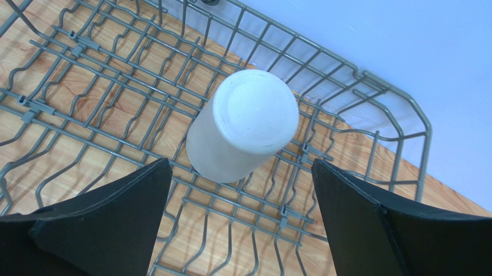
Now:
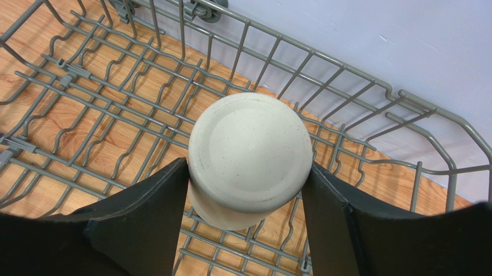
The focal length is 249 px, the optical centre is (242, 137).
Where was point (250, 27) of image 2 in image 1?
[245, 12]
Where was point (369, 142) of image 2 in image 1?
[340, 115]
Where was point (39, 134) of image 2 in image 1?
[55, 99]
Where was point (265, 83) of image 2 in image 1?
[254, 61]
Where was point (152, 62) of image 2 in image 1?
[154, 38]
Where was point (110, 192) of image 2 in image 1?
[121, 150]
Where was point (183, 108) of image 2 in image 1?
[183, 80]
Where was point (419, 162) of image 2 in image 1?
[377, 131]
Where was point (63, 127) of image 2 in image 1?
[77, 93]
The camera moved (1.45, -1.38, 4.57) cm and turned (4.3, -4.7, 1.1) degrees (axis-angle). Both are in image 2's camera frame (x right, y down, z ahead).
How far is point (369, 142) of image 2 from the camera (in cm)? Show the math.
Match in image 1: (340, 115)
Lens distortion: small
Without the rotation = (340, 115) rotated by (-4.3, 4.7, -1.1) degrees = (364, 131)
Parallax in y = 131 - 142 = -11 px
Pixels from centre = 131 - 137 = -6 px
Depth = (focal length · move down - pixels from centre · move ahead) / parallax = (249 · (-1.38) - (-6) · 4.57) / (-11) = (-343.62 - (-27.42)) / (-11) = -316.2 / (-11) = 28.7 cm
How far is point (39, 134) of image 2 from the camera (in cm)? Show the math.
Match in image 1: (55, 99)
Lens distortion: small
Without the rotation = (55, 99) rotated by (-4.3, 4.7, -1.1) degrees = (86, 123)
Parallax in x = 86 - 39 = 47 px
Pixels from centre = 86 - 242 = -156 px
Depth = (focal length · move right - pixels from centre · move ahead) / parallax = (249 · 1.45 - (-156) · 4.57) / 47 = (361.05 - (-712.92)) / 47 = 1073.97 / 47 = 22.9 cm
